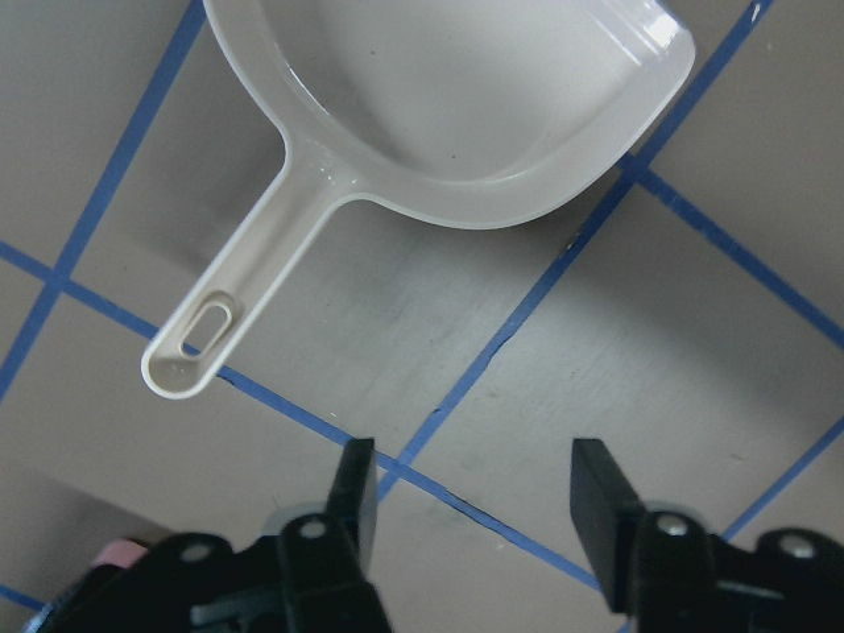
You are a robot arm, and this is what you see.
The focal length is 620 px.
Looking down the gripper's axis, the fingertips are behind the dustpan handle by 0.146 meters.
In the gripper's frame, the dustpan handle sits relative to its pointing line, up or down, at 0.037 meters up.
